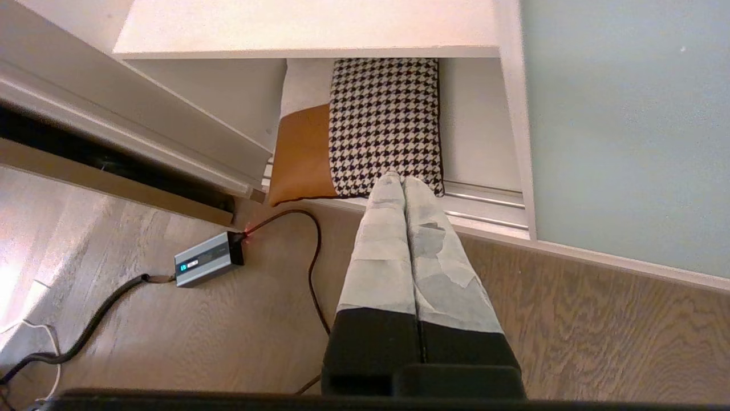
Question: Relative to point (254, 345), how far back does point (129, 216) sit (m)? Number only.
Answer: 0.369

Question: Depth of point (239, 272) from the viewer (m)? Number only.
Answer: 1.103

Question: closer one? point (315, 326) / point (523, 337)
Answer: point (523, 337)

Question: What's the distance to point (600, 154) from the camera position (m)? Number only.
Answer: 0.292

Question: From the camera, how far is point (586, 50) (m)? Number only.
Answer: 0.184

